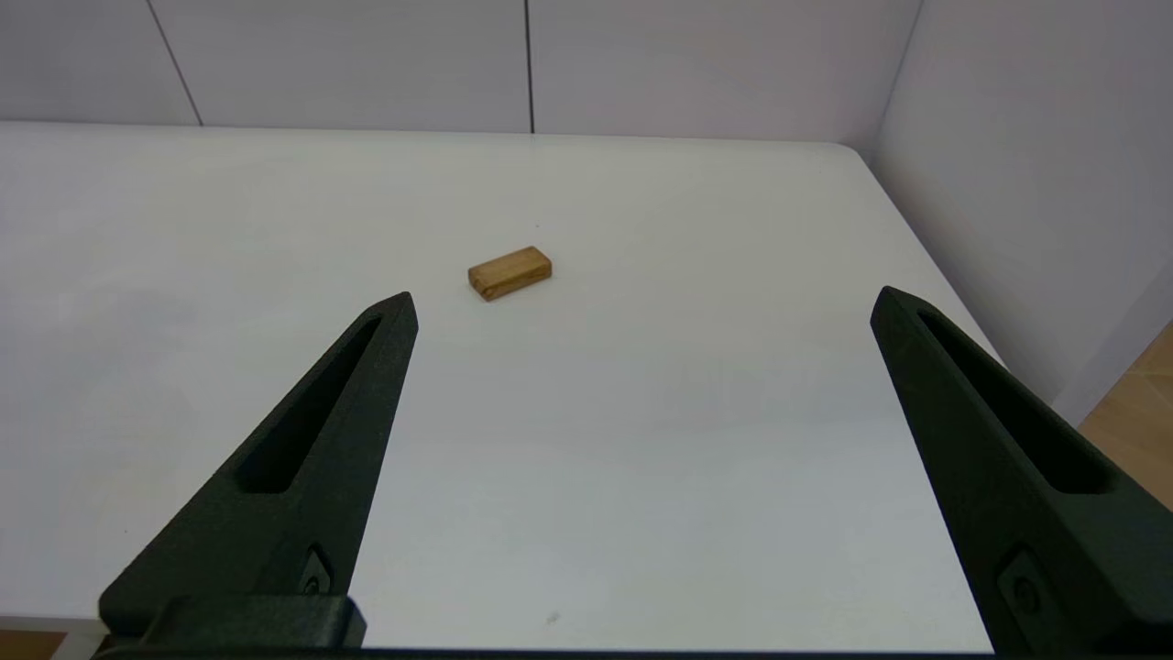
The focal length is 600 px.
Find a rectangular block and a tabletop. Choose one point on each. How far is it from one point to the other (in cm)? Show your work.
Rectangular block: at (510, 272), depth ≈ 48.9 cm
Tabletop: at (641, 476), depth ≈ 37.1 cm
Gap across the image ≈ 16.7 cm
Depth gap = 48.9 - 37.1 = 11.8 cm
Total distance = √(gap across the image² + depth gap²) = √(16.7² + 11.8²) = 20.4 cm
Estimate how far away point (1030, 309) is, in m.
0.45
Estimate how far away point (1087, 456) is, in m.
0.08
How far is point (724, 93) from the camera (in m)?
0.65
